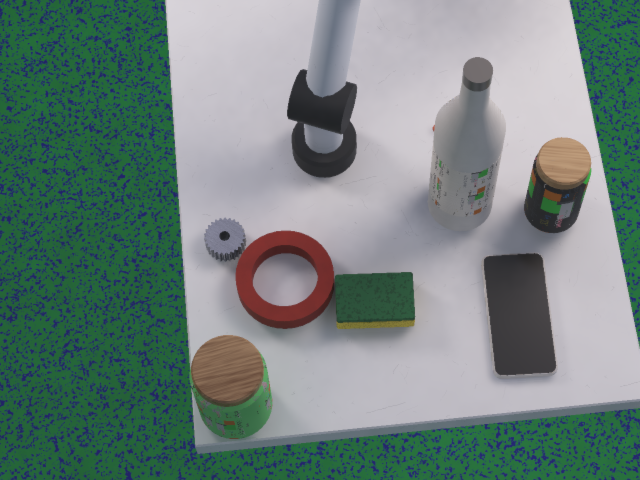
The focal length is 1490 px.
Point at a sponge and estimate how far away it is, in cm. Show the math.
Location: (374, 300)
Edge pixels: (336, 301), (413, 299)
Span in pixels = sqrt((413 - 336)**2 + (301 - 299)**2) = 77 px
Actual span ~ 8.7 cm
Distance from the camera = focal length * actual span / span in pixels = 1490 * 8.7 / 77 = 168.4 cm
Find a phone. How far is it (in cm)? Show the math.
Location: (519, 316)
Edge pixels: (487, 319), (550, 312)
Span in pixels = sqrt((550 - 487)**2 + (319 - 312)**2) = 63 px
Actual span ~ 7.3 cm
Distance from the camera = focal length * actual span / span in pixels = 1490 * 7.3 / 63 = 172.7 cm
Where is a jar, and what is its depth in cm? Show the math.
Location: (557, 185)
Edge pixels: (530, 176), (584, 193)
Span in pixels = sqrt((584 - 530)**2 + (193 - 176)**2) = 57 px
Actual span ~ 6.3 cm
Distance from the camera = focal length * actual span / span in pixels = 1490 * 6.3 / 57 = 164.7 cm
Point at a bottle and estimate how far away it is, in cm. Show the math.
Location: (466, 152)
Edge pixels: (433, 140), (502, 147)
Span in pixels = sqrt((502 - 433)**2 + (147 - 140)**2) = 69 px
Actual span ~ 7.4 cm
Distance from the camera = focal length * actual span / span in pixels = 1490 * 7.4 / 69 = 159.8 cm
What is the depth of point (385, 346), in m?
1.68
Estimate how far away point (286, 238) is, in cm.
171.6
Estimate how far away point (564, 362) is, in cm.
167.1
